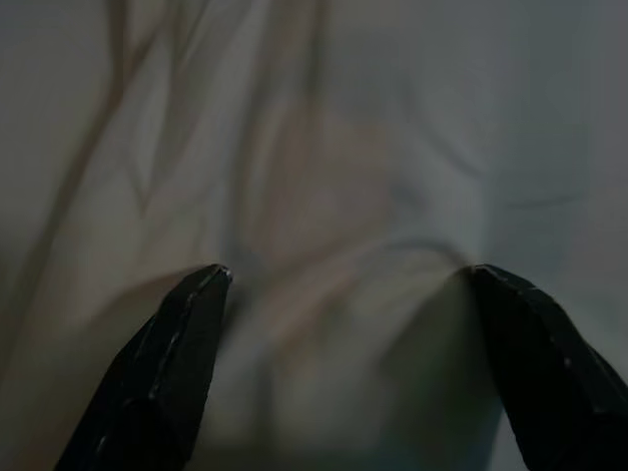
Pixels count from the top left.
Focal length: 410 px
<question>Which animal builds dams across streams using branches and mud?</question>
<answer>The beaver</answer>
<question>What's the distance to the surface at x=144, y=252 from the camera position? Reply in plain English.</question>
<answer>The camera is 117 mm from the surface at x=144, y=252.</answer>
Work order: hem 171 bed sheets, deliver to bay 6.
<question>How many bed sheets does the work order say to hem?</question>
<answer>The work order says to hem 171 bed sheets.</answer>
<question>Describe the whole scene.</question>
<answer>Pale, wrinkled cloth fills most of the view, with soft folds and faint patches of colour. Two black gripper fingers reach in from the lower left and lower right.</answer>
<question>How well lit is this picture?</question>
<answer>Very dim and dark</answer>
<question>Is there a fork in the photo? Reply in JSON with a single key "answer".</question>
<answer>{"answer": "no"}</answer>
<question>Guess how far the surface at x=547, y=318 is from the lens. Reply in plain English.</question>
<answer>The surface at x=547, y=318 sits about 78 mm away.</answer>
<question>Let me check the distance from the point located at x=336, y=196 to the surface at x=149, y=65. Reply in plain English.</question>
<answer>It's about 81 mm.</answer>
